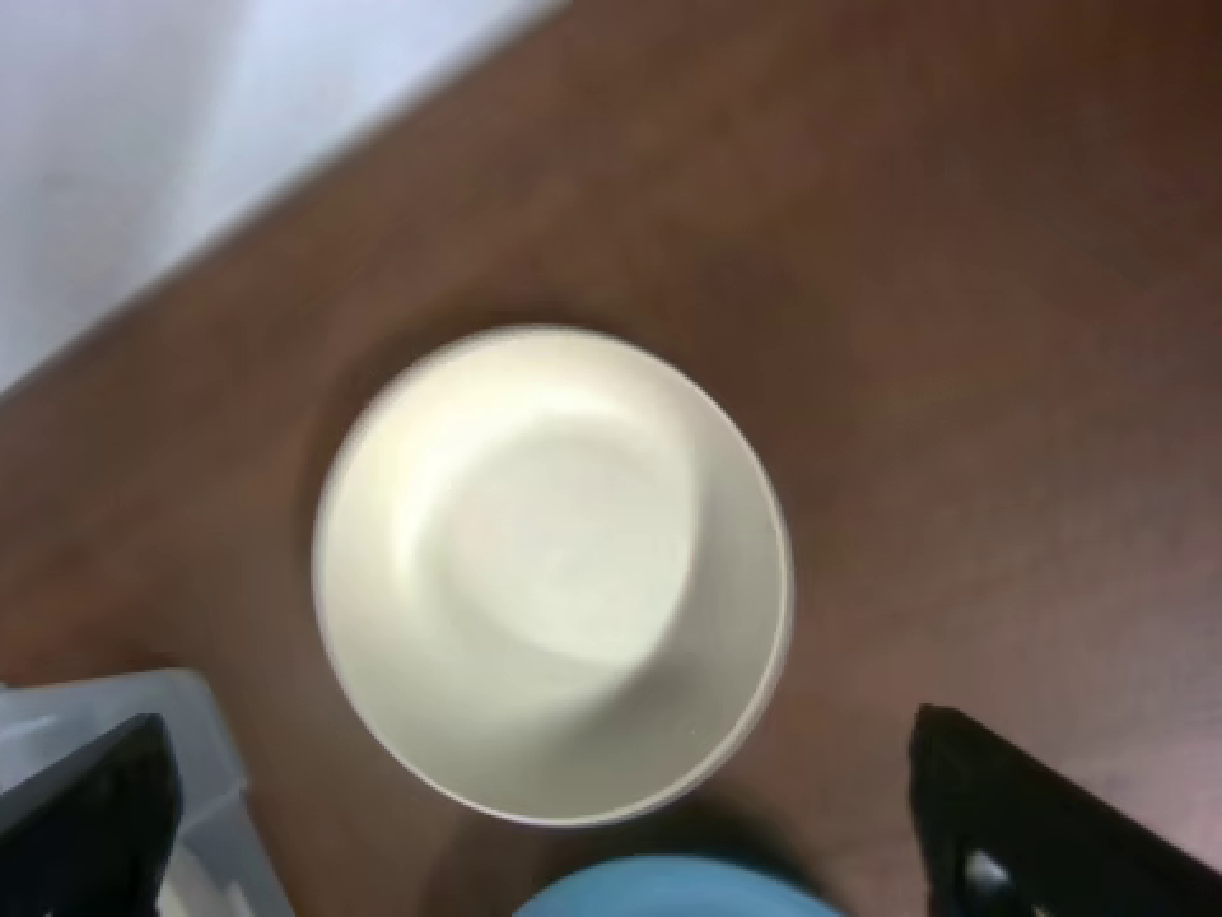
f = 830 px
With the gripper opened to 9.3 centimetres, will the cream bowl fit between the fingers? No
Please tell me the depth of the cream bowl as seen from the camera. Spell it out. Thirty-eight centimetres
